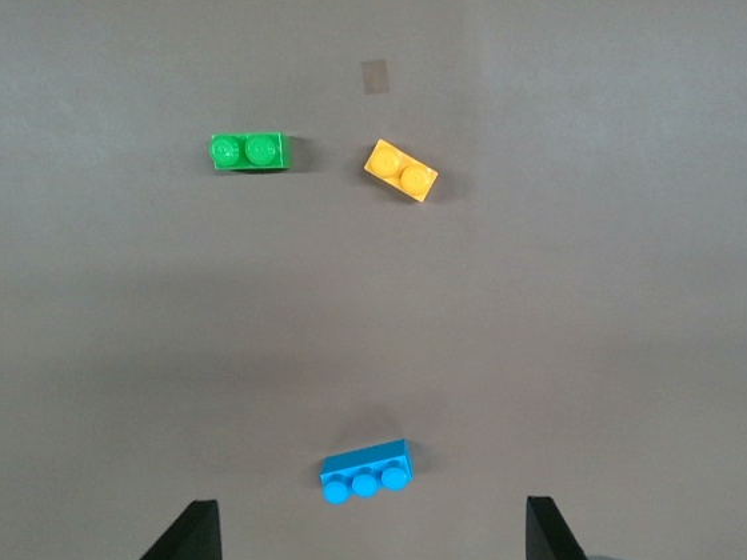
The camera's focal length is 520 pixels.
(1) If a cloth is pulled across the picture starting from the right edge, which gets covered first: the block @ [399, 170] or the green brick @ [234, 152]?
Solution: the block
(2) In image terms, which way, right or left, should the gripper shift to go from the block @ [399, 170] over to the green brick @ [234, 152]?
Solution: left
